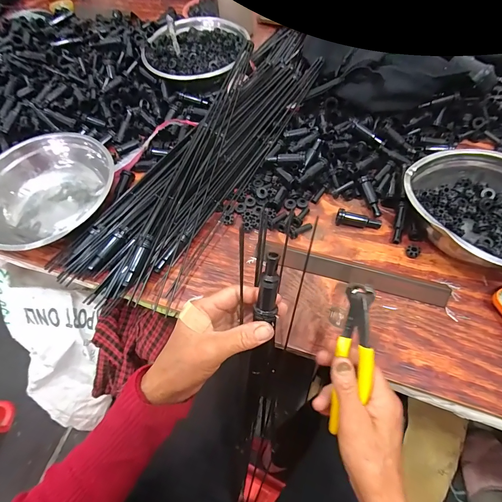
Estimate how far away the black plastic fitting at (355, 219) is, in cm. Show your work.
Edges: (335, 216), (381, 223)
True size ~ 7.1 cm
Size in pixels = sqrt((381 - 335)**2 + (223 - 216)**2) = 47 px
Focal length ~ 300 px
Distance from the camera = focal length * true size / size in pixels = 300 * 7.1 / 47 = 45.3 cm
